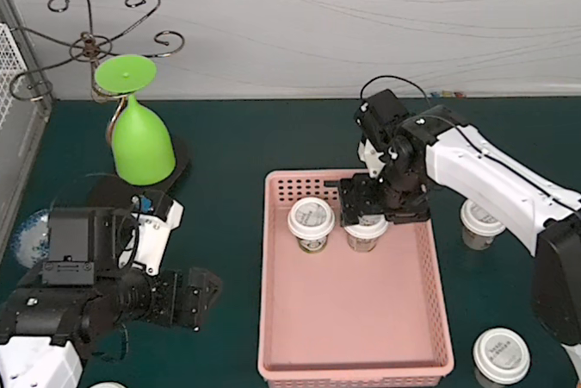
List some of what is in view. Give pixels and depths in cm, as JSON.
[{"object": "green plastic goblet", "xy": [142, 149], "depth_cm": 85.4}, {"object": "dark cup holder stand", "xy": [89, 46], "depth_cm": 85.1}]
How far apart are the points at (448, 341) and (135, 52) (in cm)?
56.7
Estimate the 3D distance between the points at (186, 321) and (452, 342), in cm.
35.4
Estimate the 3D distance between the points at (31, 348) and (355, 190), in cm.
47.8
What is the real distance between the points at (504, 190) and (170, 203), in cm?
37.7
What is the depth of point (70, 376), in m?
0.529
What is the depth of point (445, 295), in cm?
88.0
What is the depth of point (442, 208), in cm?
99.0
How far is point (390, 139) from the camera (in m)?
0.756
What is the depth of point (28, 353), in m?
0.513
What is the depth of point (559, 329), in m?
0.607
